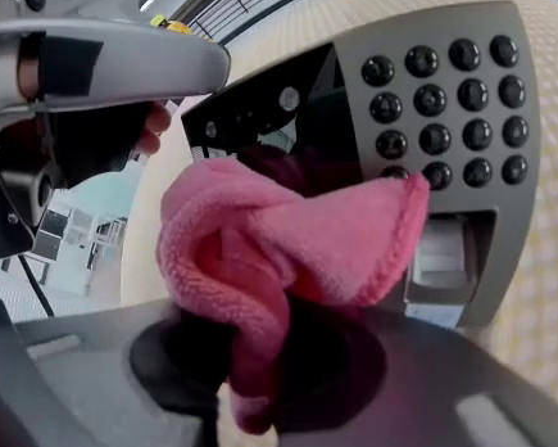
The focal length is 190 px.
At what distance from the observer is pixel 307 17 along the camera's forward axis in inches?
11.49

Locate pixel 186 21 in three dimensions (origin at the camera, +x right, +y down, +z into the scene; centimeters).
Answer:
(-38.1, -83.1, 47.8)

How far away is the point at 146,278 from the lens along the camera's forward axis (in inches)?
12.32

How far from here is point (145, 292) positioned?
0.303 m

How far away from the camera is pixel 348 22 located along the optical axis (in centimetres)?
21.4

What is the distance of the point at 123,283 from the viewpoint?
14.18 inches

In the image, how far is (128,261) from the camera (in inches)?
14.68

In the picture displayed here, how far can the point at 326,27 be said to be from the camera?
0.241 meters

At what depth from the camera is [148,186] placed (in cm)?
44.3

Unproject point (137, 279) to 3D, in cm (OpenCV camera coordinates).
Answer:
(-27.5, 12.2, 32.9)

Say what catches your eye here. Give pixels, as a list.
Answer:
- bunched pink cloth (282, 233)
- keypad (449, 117)
